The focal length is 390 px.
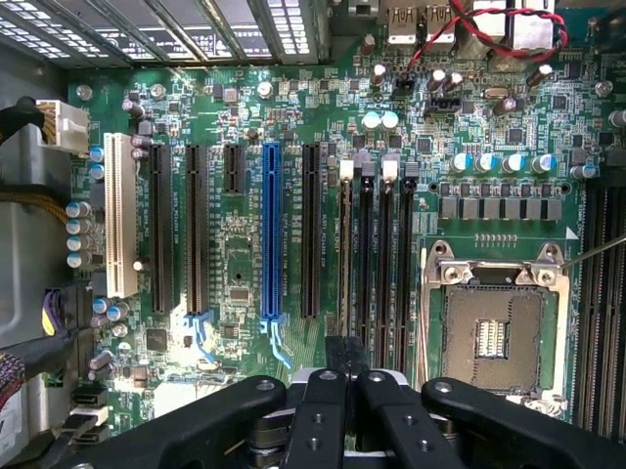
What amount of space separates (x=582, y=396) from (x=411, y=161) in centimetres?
15.1

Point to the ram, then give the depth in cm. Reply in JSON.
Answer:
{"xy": [382, 274], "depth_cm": 20.0}

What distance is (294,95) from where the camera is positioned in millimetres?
200

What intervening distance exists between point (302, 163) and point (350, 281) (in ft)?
0.217

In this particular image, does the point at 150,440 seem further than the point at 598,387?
No

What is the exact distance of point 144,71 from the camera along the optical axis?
0.204 metres

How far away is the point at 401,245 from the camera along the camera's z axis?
19.8cm

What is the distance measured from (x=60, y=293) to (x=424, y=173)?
0.193 metres

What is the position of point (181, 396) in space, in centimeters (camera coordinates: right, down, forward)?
(-7.1, 8.5, 20.8)

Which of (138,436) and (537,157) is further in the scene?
(537,157)

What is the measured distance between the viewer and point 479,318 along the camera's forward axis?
0.199 metres

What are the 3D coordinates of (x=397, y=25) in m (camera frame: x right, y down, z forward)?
(0.040, -0.100, 0.178)

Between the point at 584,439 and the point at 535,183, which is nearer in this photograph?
the point at 584,439

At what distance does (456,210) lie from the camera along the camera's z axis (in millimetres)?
195

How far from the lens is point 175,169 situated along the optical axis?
0.677 ft

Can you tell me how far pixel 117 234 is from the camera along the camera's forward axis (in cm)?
19.6

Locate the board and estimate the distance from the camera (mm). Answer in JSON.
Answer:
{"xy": [245, 127], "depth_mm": 203}

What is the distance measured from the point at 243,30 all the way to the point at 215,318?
0.473ft

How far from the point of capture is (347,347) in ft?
0.473
